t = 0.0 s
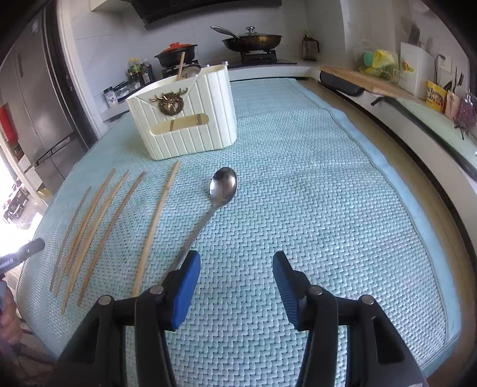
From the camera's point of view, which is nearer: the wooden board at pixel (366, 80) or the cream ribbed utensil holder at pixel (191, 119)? cream ribbed utensil holder
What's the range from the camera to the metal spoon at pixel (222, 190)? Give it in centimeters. 19.8
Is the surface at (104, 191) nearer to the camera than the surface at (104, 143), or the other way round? surface at (104, 191)
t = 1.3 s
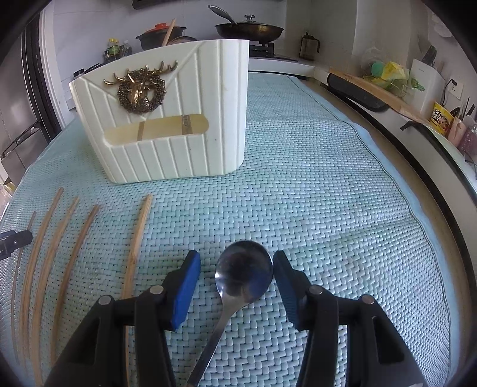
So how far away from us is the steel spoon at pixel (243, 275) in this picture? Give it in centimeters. 10.3
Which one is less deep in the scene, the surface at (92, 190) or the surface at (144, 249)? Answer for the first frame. surface at (144, 249)
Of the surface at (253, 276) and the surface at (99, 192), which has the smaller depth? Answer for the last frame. surface at (253, 276)
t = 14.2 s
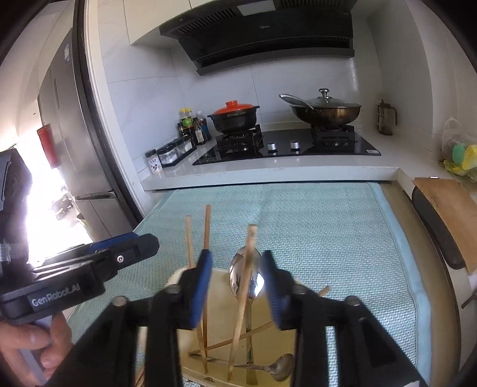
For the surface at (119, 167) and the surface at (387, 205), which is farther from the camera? surface at (119, 167)
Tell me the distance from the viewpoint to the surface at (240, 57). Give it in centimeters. 72.2
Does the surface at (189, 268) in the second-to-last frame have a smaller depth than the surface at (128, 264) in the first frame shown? Yes.
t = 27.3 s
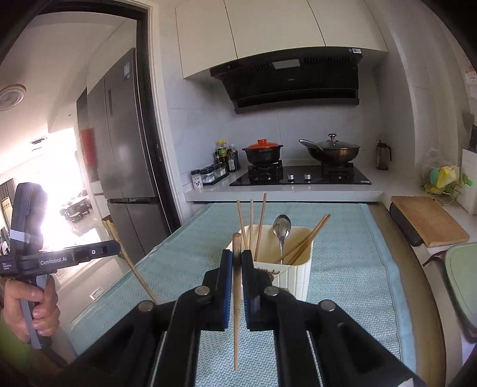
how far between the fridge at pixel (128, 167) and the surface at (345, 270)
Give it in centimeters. 128.8
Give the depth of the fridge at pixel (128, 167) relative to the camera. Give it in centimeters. 107.4
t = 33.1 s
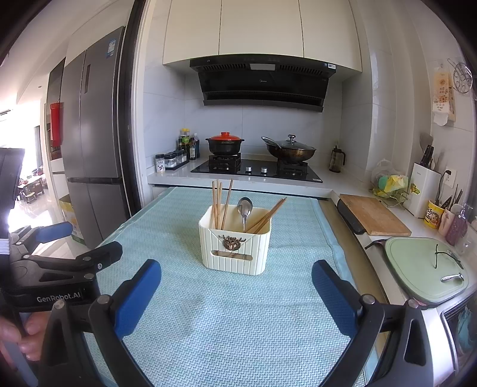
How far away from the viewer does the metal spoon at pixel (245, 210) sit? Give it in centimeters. 47.9
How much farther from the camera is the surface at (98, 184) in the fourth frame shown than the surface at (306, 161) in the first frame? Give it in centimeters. 165.4
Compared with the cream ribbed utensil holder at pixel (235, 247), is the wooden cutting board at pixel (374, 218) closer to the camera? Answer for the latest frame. No.
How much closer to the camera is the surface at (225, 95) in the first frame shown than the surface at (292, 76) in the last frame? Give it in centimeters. 69.9
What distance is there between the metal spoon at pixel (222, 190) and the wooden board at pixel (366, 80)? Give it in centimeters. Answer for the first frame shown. 50.9
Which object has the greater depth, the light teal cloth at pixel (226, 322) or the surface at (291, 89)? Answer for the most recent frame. surface at (291, 89)
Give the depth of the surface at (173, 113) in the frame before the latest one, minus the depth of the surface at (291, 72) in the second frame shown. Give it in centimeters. 39.1
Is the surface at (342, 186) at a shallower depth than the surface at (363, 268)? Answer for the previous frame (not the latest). No.
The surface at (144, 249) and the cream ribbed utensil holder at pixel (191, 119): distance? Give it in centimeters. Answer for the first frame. 18.6
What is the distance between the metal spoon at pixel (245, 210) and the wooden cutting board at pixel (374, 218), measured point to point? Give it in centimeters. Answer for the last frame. 47.1
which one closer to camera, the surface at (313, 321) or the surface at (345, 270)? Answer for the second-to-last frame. surface at (313, 321)
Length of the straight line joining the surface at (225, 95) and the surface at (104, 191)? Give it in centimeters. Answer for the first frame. 26.4
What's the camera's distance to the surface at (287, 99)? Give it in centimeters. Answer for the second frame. 34.0
